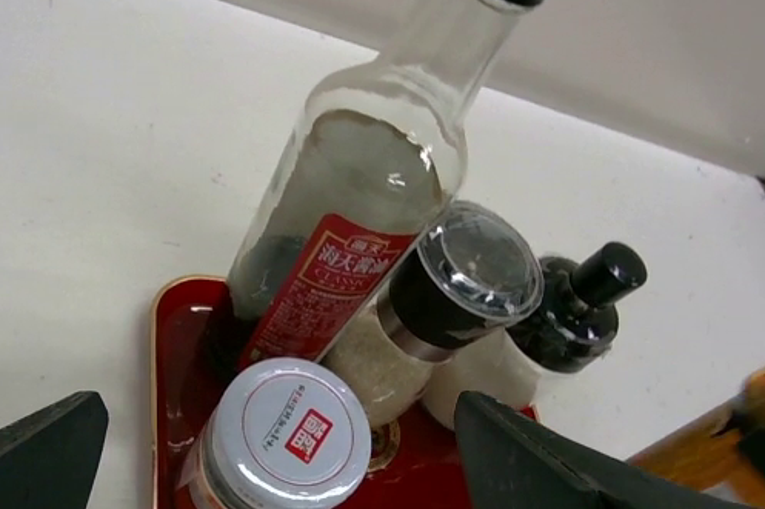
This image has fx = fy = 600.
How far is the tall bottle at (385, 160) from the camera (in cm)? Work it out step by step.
Real span ≈ 6.1 cm
Edges: (300, 118), (453, 193)
Span in the image = √((453 − 300)² + (193 − 118)²) = 170 px
Distance from the camera = focal length × real span ÷ span in the image = 600 × 6.1 ÷ 170 = 21.5 cm
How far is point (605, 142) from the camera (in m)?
0.63
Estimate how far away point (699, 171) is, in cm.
68.1
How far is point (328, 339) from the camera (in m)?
0.28
